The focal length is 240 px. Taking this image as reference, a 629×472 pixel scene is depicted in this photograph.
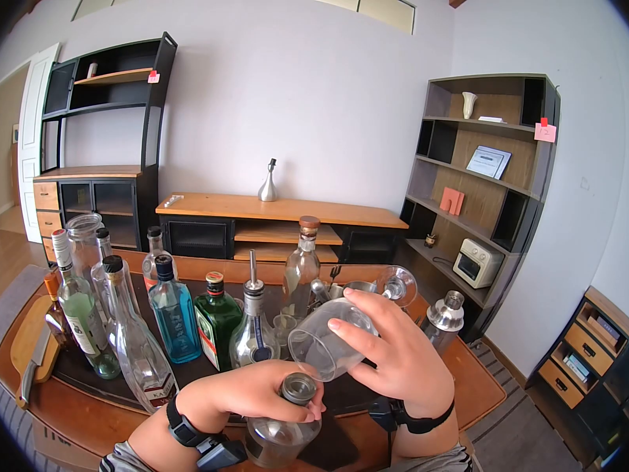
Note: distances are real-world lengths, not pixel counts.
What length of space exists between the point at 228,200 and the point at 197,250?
0.42 meters

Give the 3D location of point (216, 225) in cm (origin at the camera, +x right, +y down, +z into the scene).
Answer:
(-60.5, -6.5, 140.6)

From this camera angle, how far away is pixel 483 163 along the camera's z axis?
1499 mm

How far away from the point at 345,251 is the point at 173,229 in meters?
1.22

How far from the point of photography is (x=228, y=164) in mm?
1666

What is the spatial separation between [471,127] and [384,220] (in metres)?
1.12

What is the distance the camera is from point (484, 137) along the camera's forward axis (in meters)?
1.49

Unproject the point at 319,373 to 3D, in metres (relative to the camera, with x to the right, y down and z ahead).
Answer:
(0.005, 0.146, 0.227)

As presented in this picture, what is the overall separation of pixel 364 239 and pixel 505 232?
124.6cm

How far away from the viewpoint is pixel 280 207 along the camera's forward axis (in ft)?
5.68

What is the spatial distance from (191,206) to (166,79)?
99.0 cm

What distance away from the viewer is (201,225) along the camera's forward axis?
4.547ft

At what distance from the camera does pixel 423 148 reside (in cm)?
191.7

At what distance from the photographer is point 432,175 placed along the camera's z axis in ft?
6.99

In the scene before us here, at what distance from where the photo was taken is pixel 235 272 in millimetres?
764

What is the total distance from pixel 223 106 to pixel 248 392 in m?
1.82

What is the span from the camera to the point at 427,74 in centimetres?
161.5

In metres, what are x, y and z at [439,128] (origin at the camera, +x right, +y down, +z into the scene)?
(1.107, -0.955, 1.786)
